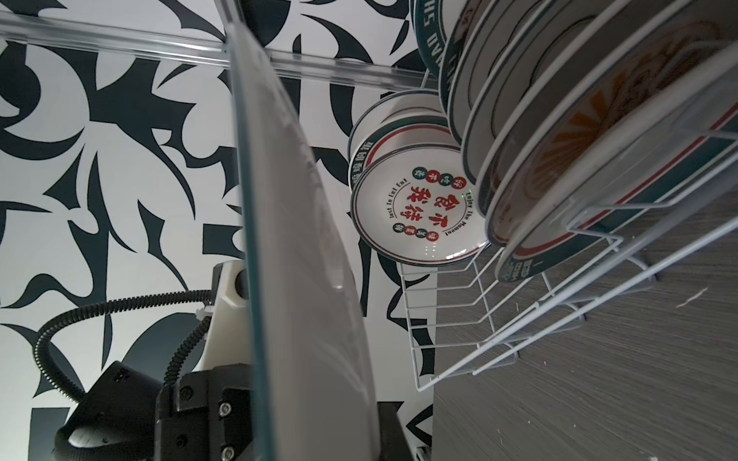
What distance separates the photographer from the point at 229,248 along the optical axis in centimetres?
65.6

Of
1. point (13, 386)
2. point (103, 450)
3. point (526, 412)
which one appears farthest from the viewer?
point (13, 386)

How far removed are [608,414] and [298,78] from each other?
0.678m

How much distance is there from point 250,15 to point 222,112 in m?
0.184

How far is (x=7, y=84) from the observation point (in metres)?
0.589

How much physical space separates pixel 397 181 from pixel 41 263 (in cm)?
67.7

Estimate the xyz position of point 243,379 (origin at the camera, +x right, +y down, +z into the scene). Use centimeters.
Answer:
(-7.4, 8.1, 19.1)

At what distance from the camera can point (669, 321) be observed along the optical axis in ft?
0.788

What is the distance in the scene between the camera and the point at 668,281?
241 millimetres

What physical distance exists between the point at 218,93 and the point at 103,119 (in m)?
0.220

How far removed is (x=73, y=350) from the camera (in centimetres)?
59.3

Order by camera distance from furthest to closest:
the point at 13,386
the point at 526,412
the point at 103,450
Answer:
1. the point at 13,386
2. the point at 526,412
3. the point at 103,450

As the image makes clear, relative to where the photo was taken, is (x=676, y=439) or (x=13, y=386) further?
(x=13, y=386)

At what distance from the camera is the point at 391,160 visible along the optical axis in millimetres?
384

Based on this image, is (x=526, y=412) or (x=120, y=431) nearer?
(x=120, y=431)

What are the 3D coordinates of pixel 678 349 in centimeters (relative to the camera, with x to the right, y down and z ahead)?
(21.3, 7.6, 23.4)

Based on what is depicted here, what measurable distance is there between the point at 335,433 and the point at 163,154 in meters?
0.723

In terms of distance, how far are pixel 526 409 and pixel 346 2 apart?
593 mm

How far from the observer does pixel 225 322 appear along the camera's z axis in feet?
0.711

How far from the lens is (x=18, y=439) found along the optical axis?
0.569 m

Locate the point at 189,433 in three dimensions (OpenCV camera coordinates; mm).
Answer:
(-103, 108, 184)

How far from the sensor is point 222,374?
193 millimetres

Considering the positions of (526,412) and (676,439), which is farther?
(526,412)
